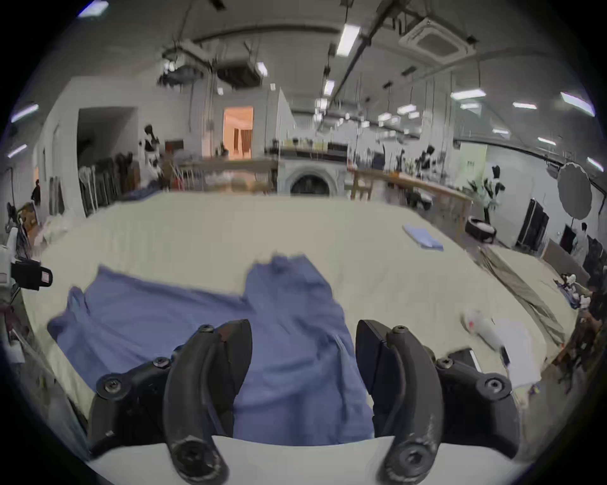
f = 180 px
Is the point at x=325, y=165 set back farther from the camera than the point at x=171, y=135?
No
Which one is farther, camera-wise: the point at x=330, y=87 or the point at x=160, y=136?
The point at x=330, y=87
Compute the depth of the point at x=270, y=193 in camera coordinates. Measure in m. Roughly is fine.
1.8 m
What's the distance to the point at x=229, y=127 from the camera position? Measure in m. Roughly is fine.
5.2 m
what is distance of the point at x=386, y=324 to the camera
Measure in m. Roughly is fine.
0.3 m
